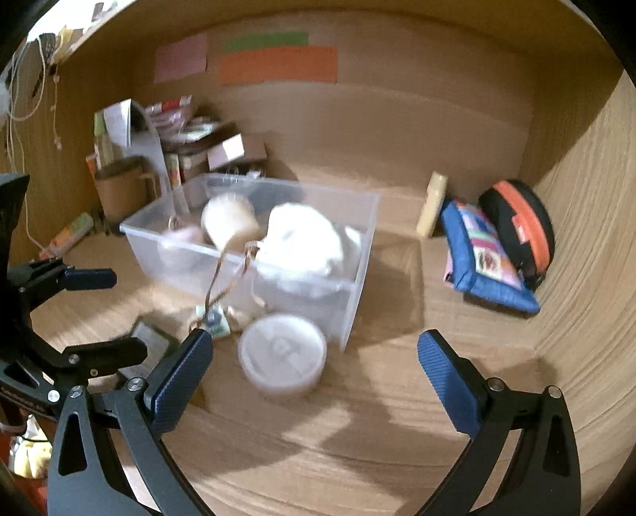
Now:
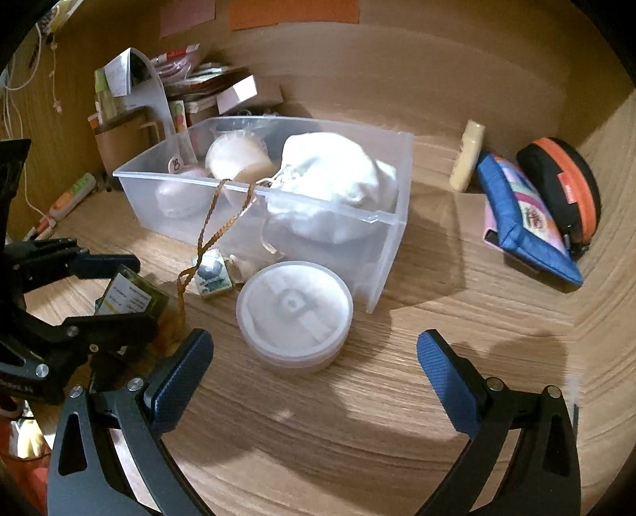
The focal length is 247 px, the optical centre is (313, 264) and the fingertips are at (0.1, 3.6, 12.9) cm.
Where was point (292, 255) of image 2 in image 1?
[278, 308]
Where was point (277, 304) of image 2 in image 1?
[269, 347]
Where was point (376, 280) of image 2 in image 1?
[344, 327]
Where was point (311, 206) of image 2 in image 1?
[291, 273]
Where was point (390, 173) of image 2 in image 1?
[356, 240]
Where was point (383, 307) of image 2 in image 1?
[352, 346]
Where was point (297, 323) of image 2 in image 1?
[285, 361]
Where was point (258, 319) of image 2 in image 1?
[255, 358]
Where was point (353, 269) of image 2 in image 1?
[327, 318]
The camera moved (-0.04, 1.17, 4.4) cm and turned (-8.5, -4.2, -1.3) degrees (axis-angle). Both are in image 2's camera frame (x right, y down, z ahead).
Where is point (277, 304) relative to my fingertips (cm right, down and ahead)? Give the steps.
In image 1: (269, 347)
Lens distortion: too large to triangulate
Estimated depth: about 13.3 cm
Right of the camera = (x - centre x) * depth / focal length = (277 - 313) * 13.3 / 247 = -1.9 cm
Down from the camera = (y - centre y) * depth / focal length = (304 - 264) * 13.3 / 247 = 2.2 cm
From the fingertips = (right, down, depth) - fingertips = (-1.9, 2.2, 13.3) - (0.1, 3.6, 12.9) = (-2.0, -1.4, 0.4) cm
If I closed now, would that point be between the fingertips? maybe
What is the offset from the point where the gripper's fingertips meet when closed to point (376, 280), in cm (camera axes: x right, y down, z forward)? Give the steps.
In image 1: (344, 327)
Lens distortion: small
Corrected for the turn = (344, 327) rotated by (8.5, 4.2, 1.3) degrees = (361, 290)
Parallax in x = 361 - 376 = -15 px
Pixels from centre = 361 - 313 = 48 px
Depth = (focal length * move right - pixels from centre * move ahead) / parallax = (247 * (-0.04) - 48 * 4.4) / (-15) = (-9.88 - 211.2) / (-15) = -221.08 / (-15) = 14.7 cm
Right of the camera = (x - centre x) * depth / focal length = (376 - 313) * 14.7 / 247 = 3.7 cm
Down from the camera = (y - centre y) * depth / focal length = (280 - 264) * 14.7 / 247 = 1.0 cm
From the fingertips = (right, down, depth) - fingertips = (3.7, 1.0, 14.7) - (0.1, 3.6, 12.9) = (3.6, -2.6, 1.8) cm
If I closed now, would that point be between the fingertips? no
